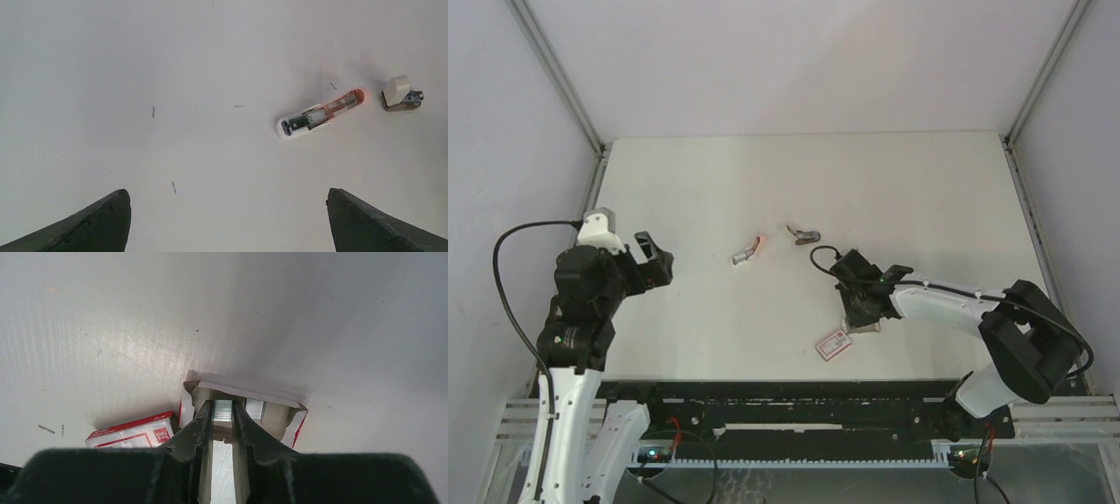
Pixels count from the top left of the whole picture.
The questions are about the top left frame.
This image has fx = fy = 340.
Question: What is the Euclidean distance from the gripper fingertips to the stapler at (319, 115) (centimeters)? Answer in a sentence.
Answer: The stapler at (319, 115) lies roughly 28.7cm from the fingertips.

